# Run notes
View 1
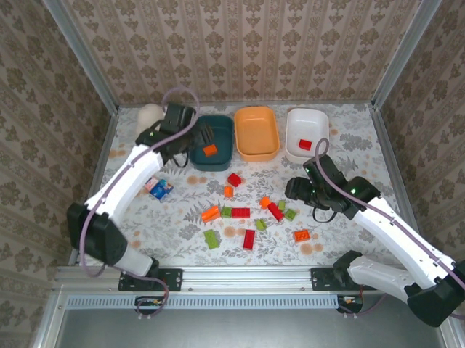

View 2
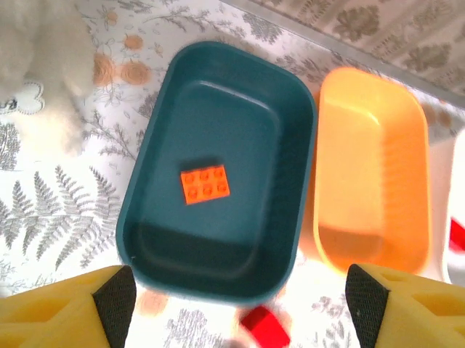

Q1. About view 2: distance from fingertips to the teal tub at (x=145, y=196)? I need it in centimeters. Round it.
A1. Straight-line range from the fingertips to the teal tub at (x=145, y=196): 22 centimetres.

